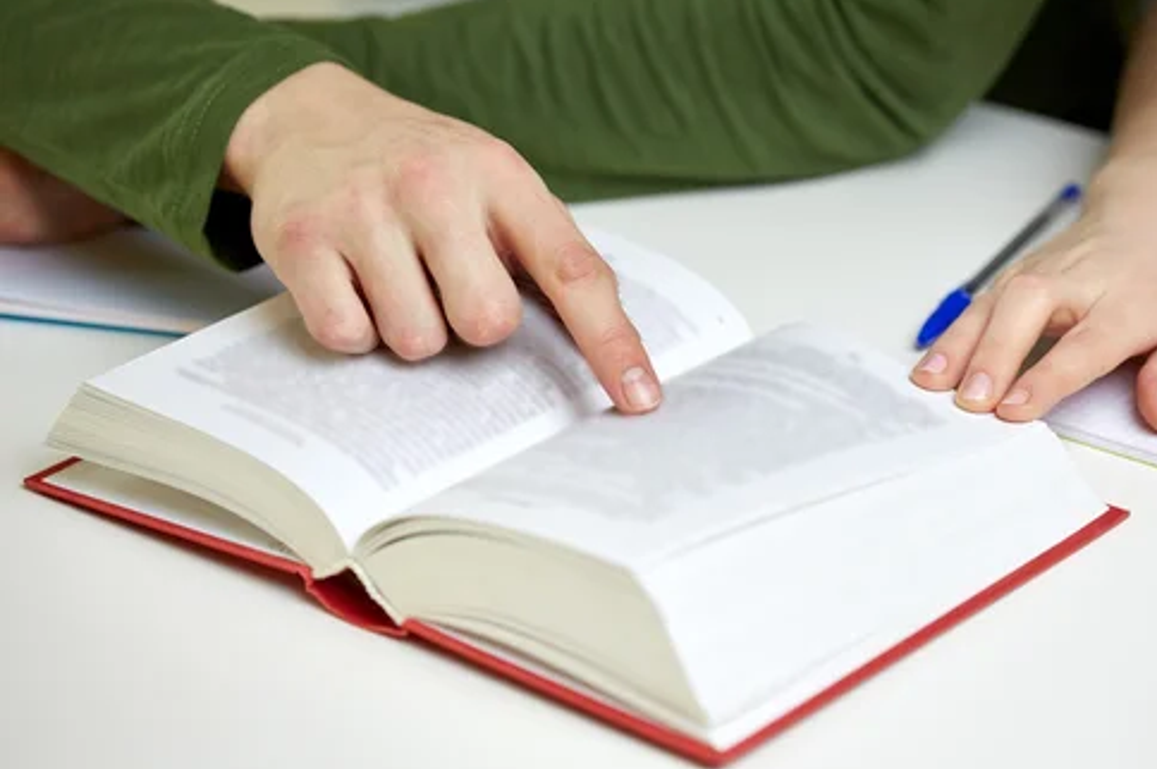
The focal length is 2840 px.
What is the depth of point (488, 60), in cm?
99.2
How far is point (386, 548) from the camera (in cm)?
73.8
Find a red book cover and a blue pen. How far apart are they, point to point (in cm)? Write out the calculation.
Red book cover: pixel (551, 688), depth ~ 71.7 cm
Blue pen: pixel (990, 271), depth ~ 93.6 cm
Offset across the image ~ 17.2 cm
Depth offset = 93.6 - 71.7 = 21.9 cm
Straight-line distance = sqrt(offset across the image**2 + depth offset**2) = sqrt(17.2**2 + 21.9**2) = 27.8 cm
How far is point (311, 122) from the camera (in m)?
0.848
